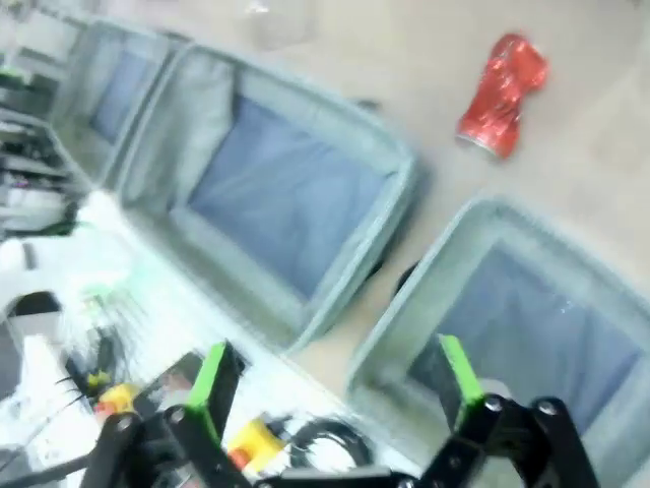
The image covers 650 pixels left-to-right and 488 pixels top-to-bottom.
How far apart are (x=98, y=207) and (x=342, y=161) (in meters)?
0.68

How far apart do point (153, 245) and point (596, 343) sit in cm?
46.4

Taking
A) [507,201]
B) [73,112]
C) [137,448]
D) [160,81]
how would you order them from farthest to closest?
[73,112] → [160,81] → [507,201] → [137,448]

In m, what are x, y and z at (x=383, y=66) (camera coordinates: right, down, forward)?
(0.062, -0.198, 0.359)

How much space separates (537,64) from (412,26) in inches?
5.73

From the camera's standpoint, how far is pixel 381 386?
1.126 ft

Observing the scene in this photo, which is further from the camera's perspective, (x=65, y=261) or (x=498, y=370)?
(x=65, y=261)

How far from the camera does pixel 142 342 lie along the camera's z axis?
0.70 m

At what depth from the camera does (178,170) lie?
431 mm

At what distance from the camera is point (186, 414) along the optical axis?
0.10 metres

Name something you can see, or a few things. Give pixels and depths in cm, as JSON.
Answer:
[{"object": "basket", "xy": [477, 228], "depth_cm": 30.8}, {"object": "red can", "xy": [502, 96], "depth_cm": 27.7}]

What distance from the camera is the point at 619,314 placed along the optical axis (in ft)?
0.85

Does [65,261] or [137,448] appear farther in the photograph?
[65,261]

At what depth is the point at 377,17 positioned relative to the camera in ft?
1.18

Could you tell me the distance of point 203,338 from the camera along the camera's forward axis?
25.09 inches

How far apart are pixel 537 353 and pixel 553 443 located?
0.865 ft

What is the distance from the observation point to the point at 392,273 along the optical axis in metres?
0.36

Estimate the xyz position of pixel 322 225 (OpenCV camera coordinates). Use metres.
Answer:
(-0.003, -0.027, 0.385)
